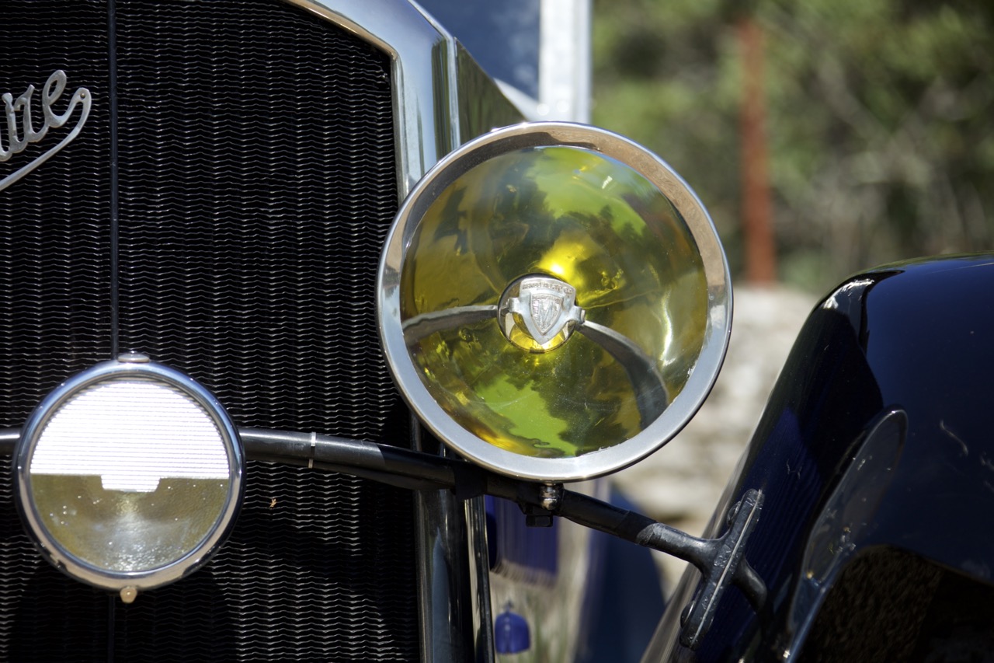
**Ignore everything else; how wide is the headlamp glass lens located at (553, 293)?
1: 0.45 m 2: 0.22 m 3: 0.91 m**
2

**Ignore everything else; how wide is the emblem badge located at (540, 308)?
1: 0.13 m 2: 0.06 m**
2

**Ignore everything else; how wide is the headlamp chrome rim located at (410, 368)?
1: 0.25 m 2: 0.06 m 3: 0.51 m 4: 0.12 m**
1

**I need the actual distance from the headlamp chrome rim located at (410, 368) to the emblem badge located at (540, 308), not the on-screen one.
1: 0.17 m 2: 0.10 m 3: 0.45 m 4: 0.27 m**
2

